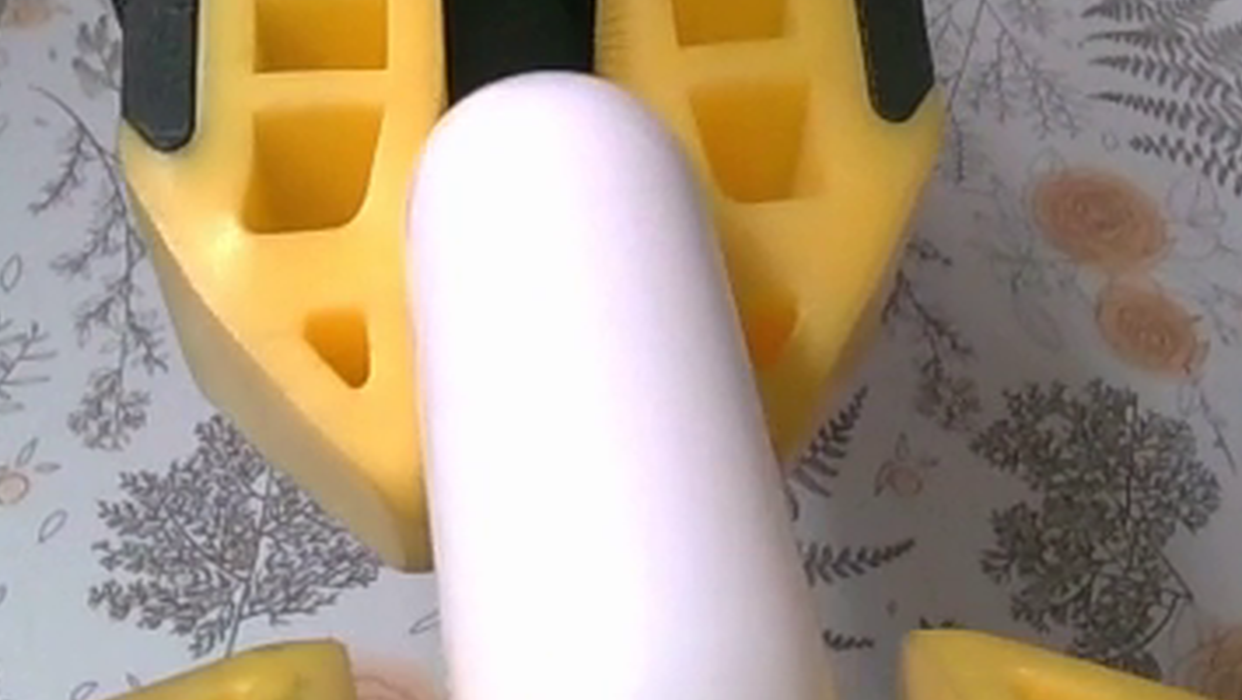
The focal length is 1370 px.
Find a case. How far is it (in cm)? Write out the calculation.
Position in the image: (603, 533)
Opposite edges: (434, 553), (789, 517)
Size in pixels = √((789 − 434)² + (553 − 517)²) = 357 px
True size ≈ 2.2 cm
Depth = focal length × true size ÷ size in pixels = 1370 × 2.2 ÷ 357 = 8.4 cm
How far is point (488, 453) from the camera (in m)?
0.083
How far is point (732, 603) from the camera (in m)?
0.077
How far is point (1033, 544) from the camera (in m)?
0.314
